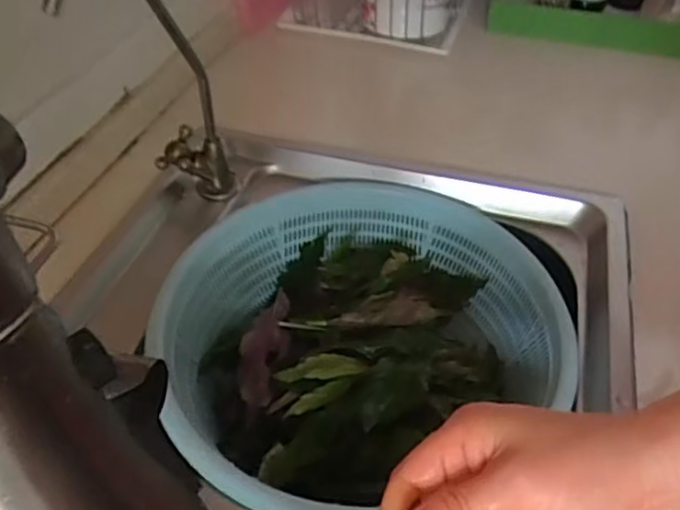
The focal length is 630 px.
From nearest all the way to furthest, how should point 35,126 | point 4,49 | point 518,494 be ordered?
point 518,494, point 4,49, point 35,126

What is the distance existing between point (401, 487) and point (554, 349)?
0.28 m

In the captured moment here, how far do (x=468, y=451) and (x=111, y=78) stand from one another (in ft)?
1.93

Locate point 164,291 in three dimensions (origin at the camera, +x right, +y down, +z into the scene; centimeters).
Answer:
(-13.6, 2.9, 49.8)

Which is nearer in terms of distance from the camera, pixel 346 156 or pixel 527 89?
pixel 346 156

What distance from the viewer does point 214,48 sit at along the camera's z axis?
915 mm

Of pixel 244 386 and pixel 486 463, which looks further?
pixel 244 386

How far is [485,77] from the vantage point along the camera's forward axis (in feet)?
2.98

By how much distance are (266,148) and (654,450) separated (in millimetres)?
479

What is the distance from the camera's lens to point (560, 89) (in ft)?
3.28

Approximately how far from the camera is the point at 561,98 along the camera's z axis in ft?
3.33

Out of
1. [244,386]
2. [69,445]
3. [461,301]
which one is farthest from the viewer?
[461,301]

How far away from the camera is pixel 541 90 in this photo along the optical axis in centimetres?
98.0

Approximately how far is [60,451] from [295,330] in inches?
16.62

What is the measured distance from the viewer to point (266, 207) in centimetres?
58.5

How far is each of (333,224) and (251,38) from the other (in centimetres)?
40.0

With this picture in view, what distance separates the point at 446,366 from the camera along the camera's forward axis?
50.2 centimetres

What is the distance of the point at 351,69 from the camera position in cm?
88.8

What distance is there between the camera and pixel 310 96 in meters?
0.97

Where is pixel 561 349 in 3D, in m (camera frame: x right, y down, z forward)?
(0.178, 0.076, 0.498)

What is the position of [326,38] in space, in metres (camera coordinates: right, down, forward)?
(-0.017, -0.289, 0.841)

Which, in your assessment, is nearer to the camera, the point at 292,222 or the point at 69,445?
the point at 69,445

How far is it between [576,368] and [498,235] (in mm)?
141
